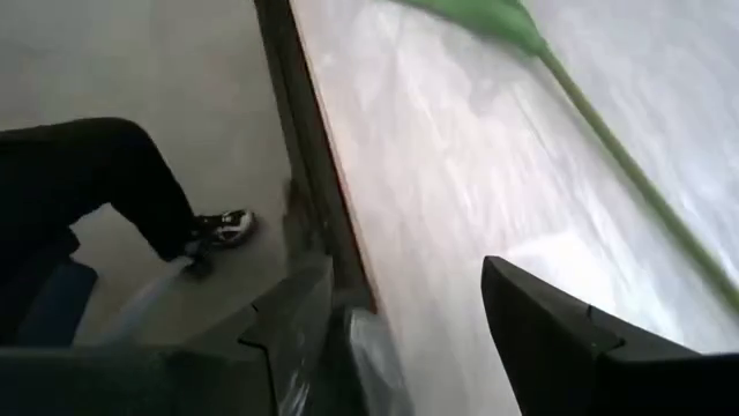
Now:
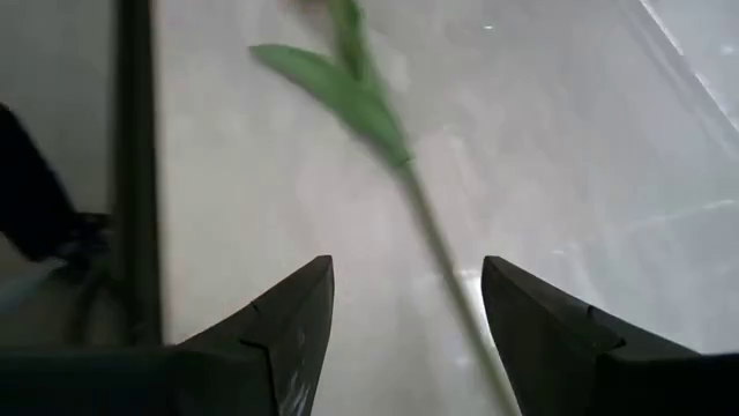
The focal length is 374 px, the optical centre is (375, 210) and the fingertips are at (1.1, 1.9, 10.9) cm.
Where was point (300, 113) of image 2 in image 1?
[428, 33]
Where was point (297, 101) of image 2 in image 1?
[422, 23]
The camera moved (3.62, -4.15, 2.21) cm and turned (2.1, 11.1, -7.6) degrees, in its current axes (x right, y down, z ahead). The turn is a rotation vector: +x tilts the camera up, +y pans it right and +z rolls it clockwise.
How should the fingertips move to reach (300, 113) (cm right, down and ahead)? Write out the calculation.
Match in image 1: (428, 33)
Lens distortion: small
Corrected for the turn = (428, 33) rotated by (-2.1, -11.1, 7.6) degrees = (376, 55)
Shift in x = 376 − 300 = 76 px
Pixels from centre = 376 − 375 = 1 px
Depth = (focal length × move right − pixels from centre × move ahead) ÷ shift = (374 × 3.62 − 1 × 2.21) ÷ 76 = (1353.88 − 2.21) ÷ 76 = 1351.67 ÷ 76 = 17.8 cm
Right of the camera = (x − centre x) × depth ÷ focal length = (300 − 375) × 17.8 ÷ 374 = -3.6 cm
Down from the camera = (y − centre y) × depth ÷ focal length = (113 − 210) × 17.8 ÷ 374 = -4.6 cm
From the fingertips = (right, down, depth) − fingertips = (-3.6, -4.6, 17.8) − (1.1, 1.9, 10.9) = (-4.7, -6.5, 6.9) cm
Between the fingers? no
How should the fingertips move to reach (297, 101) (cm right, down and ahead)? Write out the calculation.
Match in image 1: (422, 23)
Lens distortion: small
Corrected for the turn = (422, 23) rotated by (-2.1, -11.1, 7.6) degrees = (372, 45)
Shift in x = 372 − 297 = 75 px
Pixels from centre = 372 − 375 = -3 px
Depth = (focal length × move right − pixels from centre × move ahead) ÷ shift = (374 × 3.62 − (-3) × 2.21) ÷ 75 = (1353.88 − (-6.63)) ÷ 75 = 1360.51 ÷ 75 = 18.1 cm
Right of the camera = (x − centre x) × depth ÷ focal length = (297 − 375) × 18.1 ÷ 374 = -3.8 cm
Down from the camera = (y − centre y) × depth ÷ focal length = (101 − 210) × 18.1 ÷ 374 = -5.3 cm
From the fingertips = (right, down, depth) − fingertips = (-3.8, -5.3, 18.1) − (1.1, 1.9, 10.9) = (-4.9, -7.2, 7.2) cm
Between the fingers? no
